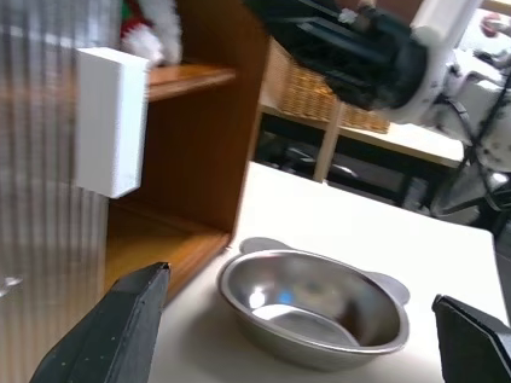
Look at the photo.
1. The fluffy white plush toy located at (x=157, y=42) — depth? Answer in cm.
29.4 cm
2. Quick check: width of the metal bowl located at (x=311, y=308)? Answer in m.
0.139 m
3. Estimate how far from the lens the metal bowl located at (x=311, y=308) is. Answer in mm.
412 mm
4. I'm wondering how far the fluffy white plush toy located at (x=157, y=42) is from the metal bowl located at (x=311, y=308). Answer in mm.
237 mm
